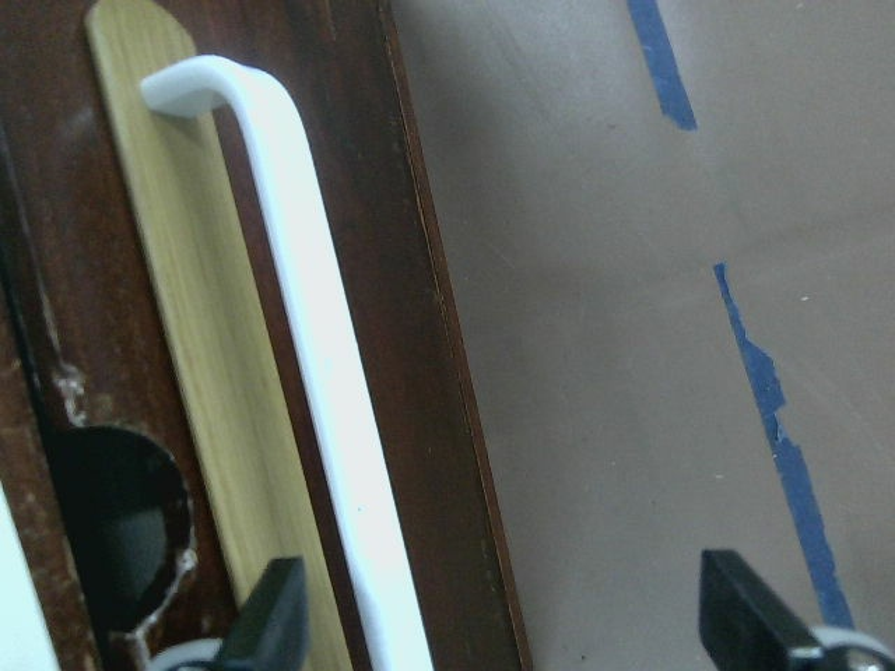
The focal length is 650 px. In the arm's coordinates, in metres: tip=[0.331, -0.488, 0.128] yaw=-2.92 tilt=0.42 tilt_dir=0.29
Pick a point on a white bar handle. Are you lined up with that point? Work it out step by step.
White bar handle: at (197, 84)
Where the gripper would land: (602, 436)
Offset right in the picture ≈ -0.054 m
Offset up in the picture ≈ 0.115 m
Picture right, in the arm's axes = (cos(yaw), sin(yaw)) = (cos(-2.92), sin(-2.92)) = (-0.976, -0.220)
Picture up, in the arm's axes = (-sin(yaw), cos(yaw)) = (0.220, -0.976)
Move = offset right · picture right + offset up · picture up = -0.054 · (-0.976, -0.220) + 0.115 · (0.220, -0.976) = (0.078, -0.100) m
Goal = tip + move = (0.331, -0.488) + (0.078, -0.100) = (0.409, -0.588) m
Distance to move = √(0.078² + (-0.100)²) = 0.127 m
Lined up (within 0.02 m)? 0.127 ≥ 0.02, so no
